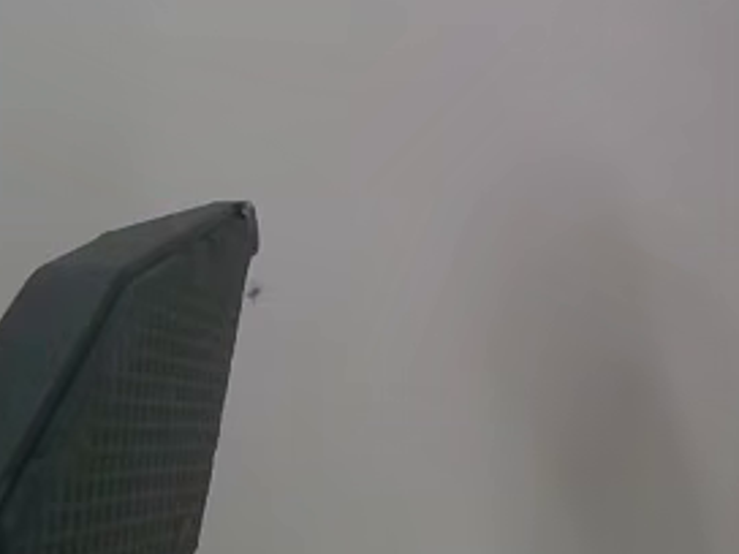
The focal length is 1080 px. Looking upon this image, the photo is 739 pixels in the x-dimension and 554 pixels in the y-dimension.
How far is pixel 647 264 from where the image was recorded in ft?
0.561

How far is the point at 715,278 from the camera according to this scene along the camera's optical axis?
0.547 feet

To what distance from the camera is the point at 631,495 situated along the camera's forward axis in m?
0.151

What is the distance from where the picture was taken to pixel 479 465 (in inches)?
6.18

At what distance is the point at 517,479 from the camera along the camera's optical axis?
0.155m

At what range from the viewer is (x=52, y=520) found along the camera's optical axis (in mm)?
66

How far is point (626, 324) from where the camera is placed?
0.166 metres

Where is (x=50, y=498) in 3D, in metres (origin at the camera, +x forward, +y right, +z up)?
(0.065, -0.018, -0.012)

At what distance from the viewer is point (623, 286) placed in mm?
170

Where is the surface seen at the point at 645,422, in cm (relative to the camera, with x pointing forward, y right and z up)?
(15.7, 4.0, -2.1)

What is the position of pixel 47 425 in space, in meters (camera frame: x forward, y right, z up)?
(0.066, -0.018, -0.008)

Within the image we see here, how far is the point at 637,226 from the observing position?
6.89 inches
